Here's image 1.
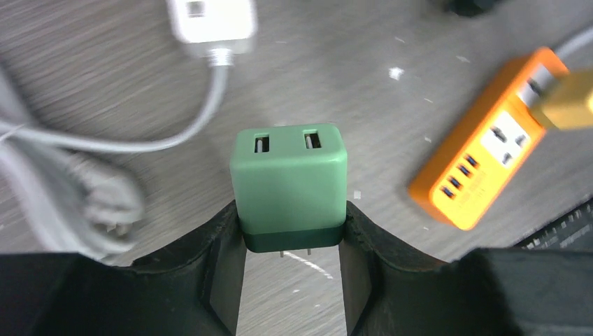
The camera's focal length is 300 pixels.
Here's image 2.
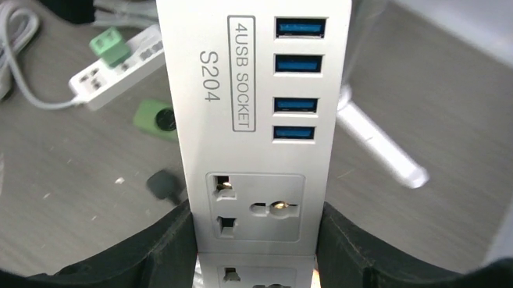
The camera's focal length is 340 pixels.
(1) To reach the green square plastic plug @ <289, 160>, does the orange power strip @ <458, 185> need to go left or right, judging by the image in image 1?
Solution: left
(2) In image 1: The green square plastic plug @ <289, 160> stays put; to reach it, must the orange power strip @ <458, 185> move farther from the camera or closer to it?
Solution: closer
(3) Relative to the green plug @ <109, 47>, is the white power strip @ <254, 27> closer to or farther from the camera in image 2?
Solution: closer
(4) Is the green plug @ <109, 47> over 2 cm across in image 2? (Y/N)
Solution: Y
